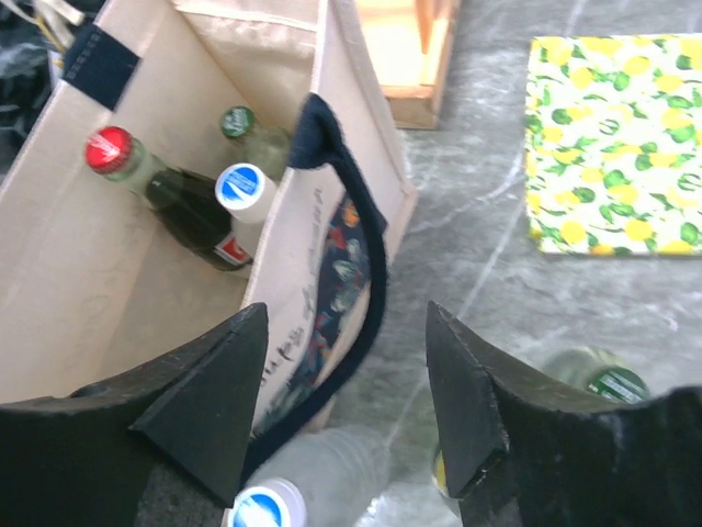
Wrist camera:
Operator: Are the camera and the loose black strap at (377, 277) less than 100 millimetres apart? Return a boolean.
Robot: false
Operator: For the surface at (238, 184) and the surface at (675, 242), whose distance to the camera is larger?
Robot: surface at (675, 242)
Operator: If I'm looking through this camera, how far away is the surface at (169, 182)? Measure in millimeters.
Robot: 265
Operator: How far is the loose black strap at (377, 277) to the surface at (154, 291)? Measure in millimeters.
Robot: 182
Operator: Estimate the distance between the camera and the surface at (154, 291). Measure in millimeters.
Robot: 339
